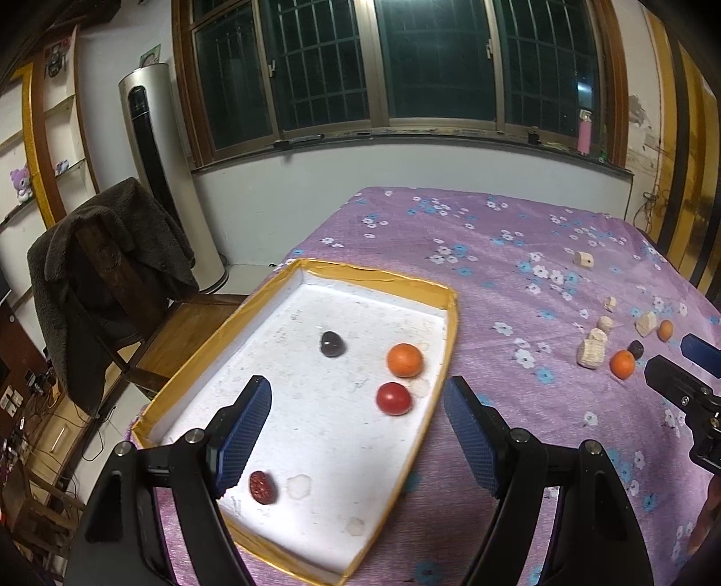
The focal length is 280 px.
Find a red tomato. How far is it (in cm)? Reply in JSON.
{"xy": [393, 398], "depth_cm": 21.6}
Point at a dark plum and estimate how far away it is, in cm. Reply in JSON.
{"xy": [332, 344], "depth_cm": 27.5}
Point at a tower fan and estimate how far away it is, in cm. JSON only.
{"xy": [153, 149], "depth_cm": 106.5}
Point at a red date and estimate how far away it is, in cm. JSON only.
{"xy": [262, 487], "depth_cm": 16.7}
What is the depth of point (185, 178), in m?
1.356
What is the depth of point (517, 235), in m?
0.457
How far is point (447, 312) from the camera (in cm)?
29.8
